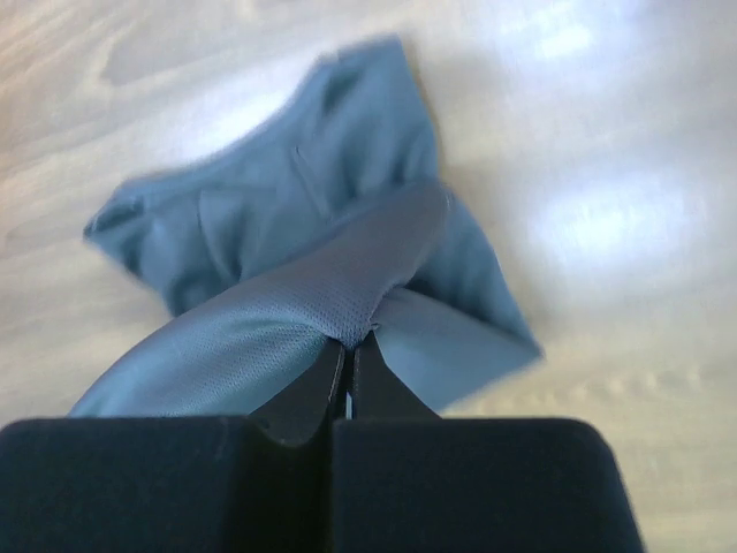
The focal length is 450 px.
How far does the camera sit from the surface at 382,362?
~0.115 m.
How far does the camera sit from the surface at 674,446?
~0.298 m.
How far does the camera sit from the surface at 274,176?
~0.270 m.
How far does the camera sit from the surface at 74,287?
~0.339 m.
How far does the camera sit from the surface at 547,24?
~0.218 m.
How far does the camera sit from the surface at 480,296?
~0.269 m.
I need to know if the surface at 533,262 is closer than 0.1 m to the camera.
No.
